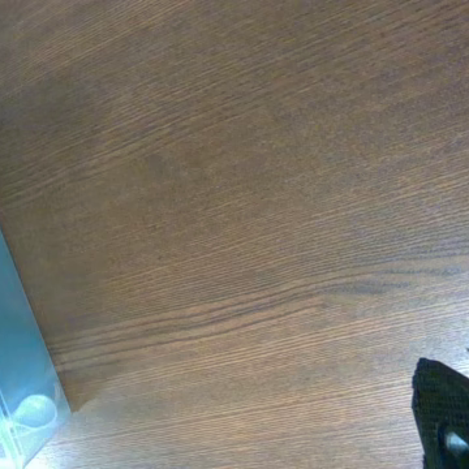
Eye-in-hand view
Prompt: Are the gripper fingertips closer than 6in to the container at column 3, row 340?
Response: no

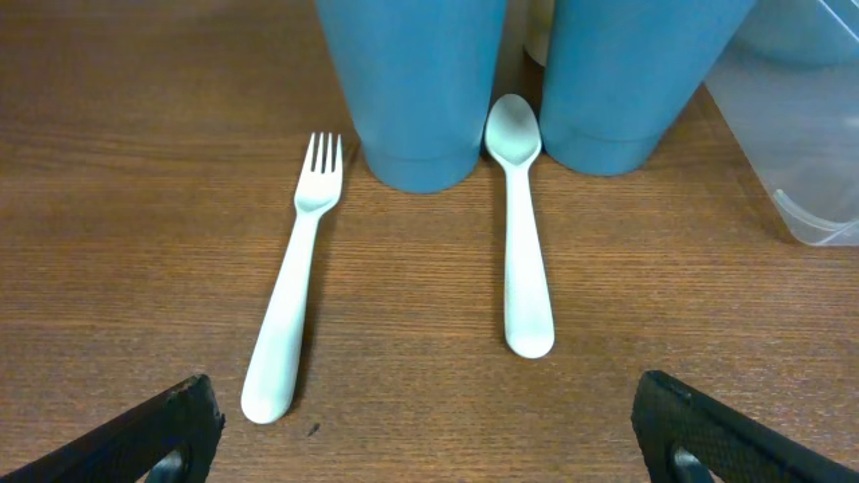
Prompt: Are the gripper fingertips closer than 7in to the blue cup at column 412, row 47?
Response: yes

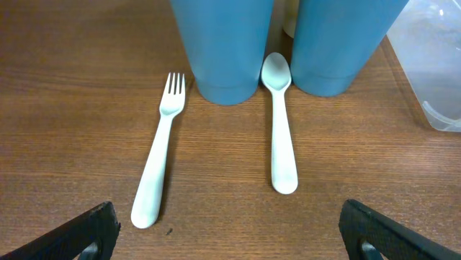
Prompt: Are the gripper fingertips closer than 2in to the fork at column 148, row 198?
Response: no

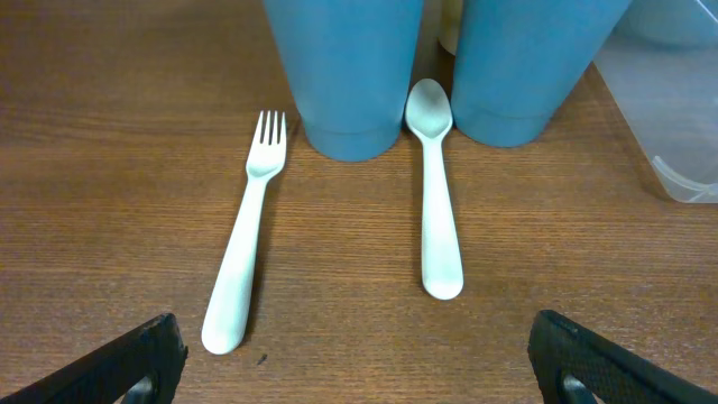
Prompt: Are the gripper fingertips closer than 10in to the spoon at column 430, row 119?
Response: yes

